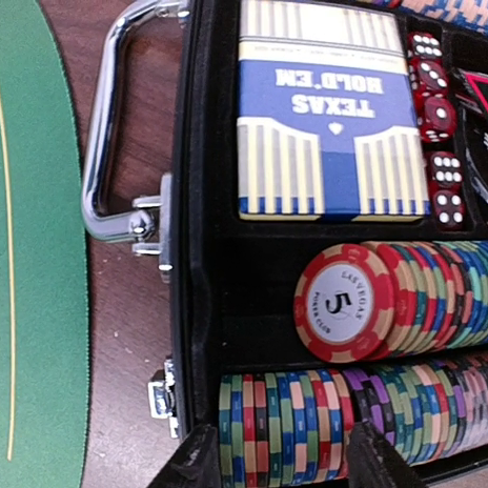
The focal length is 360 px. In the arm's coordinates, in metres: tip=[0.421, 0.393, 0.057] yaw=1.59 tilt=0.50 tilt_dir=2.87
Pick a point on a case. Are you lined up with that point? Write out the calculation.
Case: at (219, 260)
Going straight down, the gripper lands at: (285, 441)
Offset right in the image ~ -0.017 m
Offset up in the image ~ 0.053 m
Image right, in the arm's axes = (cos(yaw), sin(yaw)) = (cos(1.59), sin(1.59)) = (-0.019, 1.000)
Image up, in the arm's axes = (-sin(yaw), cos(yaw)) = (-1.000, -0.019)
Move = offset right * image right + offset up * image up = -0.017 * (-0.019, 1.000) + 0.053 * (-1.000, -0.019) = (-0.053, -0.018) m
Target = tip + move = (0.421, 0.393) + (-0.053, -0.018) = (0.368, 0.375) m
Length of the move = sqrt((-0.053)**2 + (-0.018)**2) = 0.056 m
Lined up (within 0.02 m)? 0.056 >= 0.02, so no
